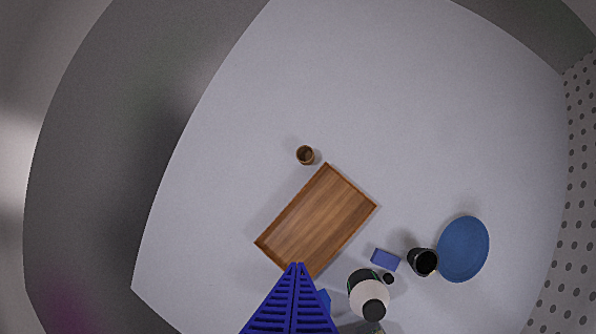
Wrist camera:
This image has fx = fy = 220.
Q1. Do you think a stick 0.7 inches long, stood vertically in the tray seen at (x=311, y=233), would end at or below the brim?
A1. Yep.

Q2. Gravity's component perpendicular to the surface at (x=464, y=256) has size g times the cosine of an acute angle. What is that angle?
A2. 0°.

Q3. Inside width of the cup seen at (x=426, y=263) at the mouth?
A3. 1.6 inches.

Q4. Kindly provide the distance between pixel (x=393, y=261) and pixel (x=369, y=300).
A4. 4.7 inches.

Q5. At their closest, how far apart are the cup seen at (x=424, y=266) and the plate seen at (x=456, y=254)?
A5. 0.7 inches.

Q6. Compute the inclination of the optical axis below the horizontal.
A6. 76°.

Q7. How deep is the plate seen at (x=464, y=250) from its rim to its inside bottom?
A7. 0.3 inches.

